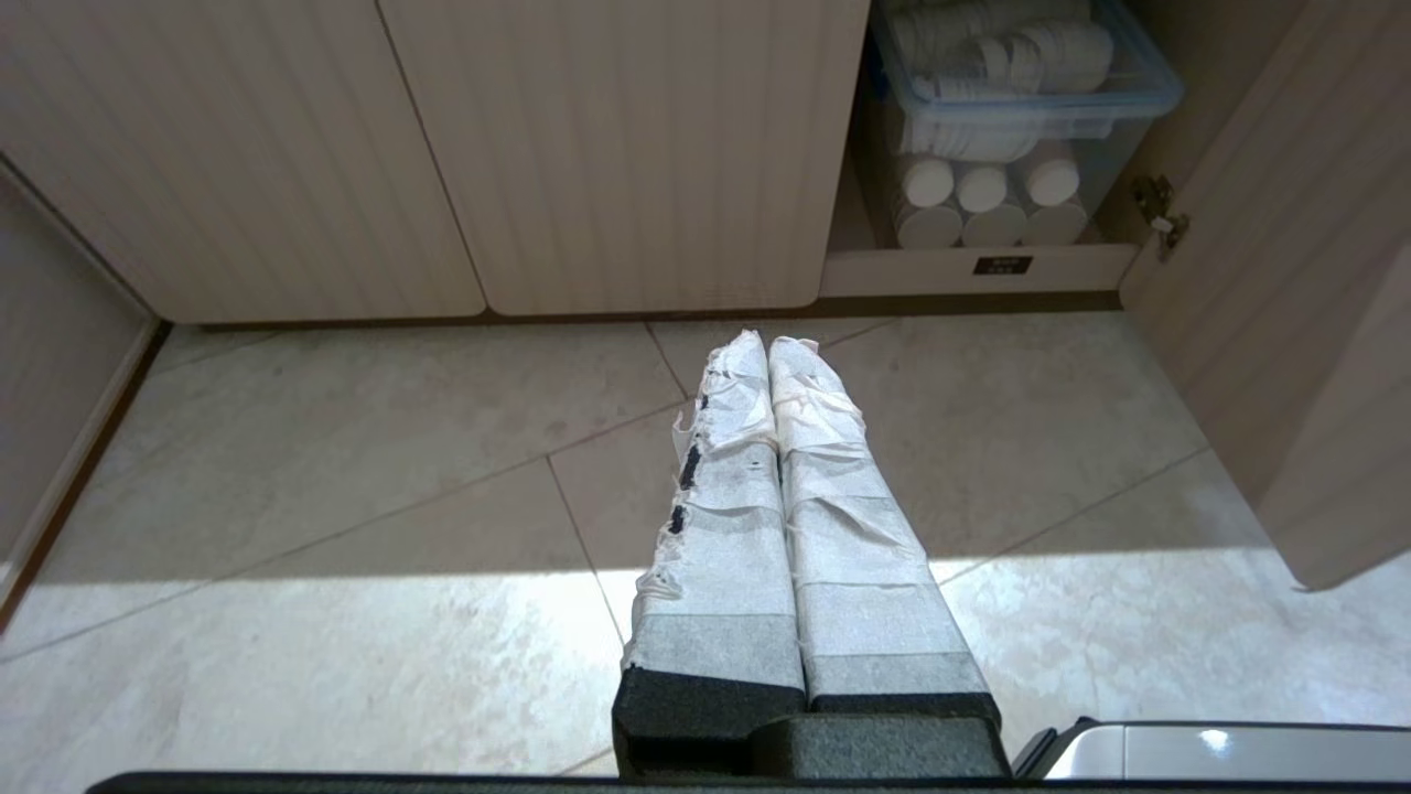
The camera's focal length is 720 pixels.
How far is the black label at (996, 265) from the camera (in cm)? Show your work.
Actual span: about 6.6 cm
Endpoints: (975, 266), (1028, 264)
Span in pixels = sqrt((1028 - 975)^2 + (266 - 264)^2) = 53 px
Depth = focal length * actual span / span in pixels = 720 * 6.6 / 53 = 89.7 cm
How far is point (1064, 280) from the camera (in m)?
0.920
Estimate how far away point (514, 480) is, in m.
0.832
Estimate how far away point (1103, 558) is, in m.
0.773
